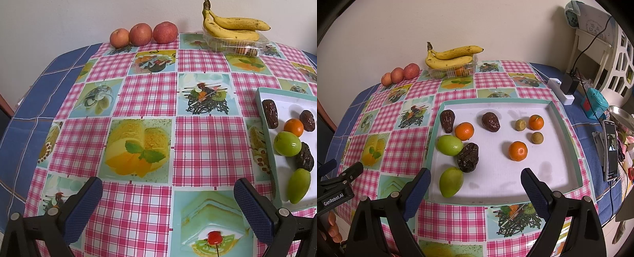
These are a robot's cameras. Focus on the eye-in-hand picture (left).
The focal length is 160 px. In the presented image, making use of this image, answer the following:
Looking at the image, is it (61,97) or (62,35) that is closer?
(61,97)

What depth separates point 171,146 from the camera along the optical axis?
0.252m

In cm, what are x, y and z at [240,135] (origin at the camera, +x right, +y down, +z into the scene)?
(14.0, 1.1, 24.4)

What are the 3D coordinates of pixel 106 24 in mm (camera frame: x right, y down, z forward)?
(-204, -401, 488)

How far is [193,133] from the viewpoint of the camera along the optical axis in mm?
259

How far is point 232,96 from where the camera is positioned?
0.960 feet

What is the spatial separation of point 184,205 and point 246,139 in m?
0.148

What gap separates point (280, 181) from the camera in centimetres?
18.1

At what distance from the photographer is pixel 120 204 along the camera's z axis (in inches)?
8.22

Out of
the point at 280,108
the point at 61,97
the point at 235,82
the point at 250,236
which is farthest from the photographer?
the point at 61,97

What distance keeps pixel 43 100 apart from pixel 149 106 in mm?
362

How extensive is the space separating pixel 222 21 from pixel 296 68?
10.64 inches

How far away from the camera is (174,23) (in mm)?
468

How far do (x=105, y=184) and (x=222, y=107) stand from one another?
0.249 metres

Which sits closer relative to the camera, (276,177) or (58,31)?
(276,177)

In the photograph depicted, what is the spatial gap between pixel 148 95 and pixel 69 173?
22.4 cm

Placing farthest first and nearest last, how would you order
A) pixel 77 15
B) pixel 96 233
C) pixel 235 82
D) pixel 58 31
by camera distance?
pixel 58 31 → pixel 77 15 → pixel 235 82 → pixel 96 233

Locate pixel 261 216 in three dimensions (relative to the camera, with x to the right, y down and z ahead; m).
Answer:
(0.054, 0.048, 0.061)

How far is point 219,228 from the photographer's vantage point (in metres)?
0.169

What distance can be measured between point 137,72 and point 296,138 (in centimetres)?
36.6

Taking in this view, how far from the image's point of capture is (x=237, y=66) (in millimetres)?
332

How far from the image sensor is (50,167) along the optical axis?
261mm

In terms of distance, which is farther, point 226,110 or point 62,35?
point 62,35
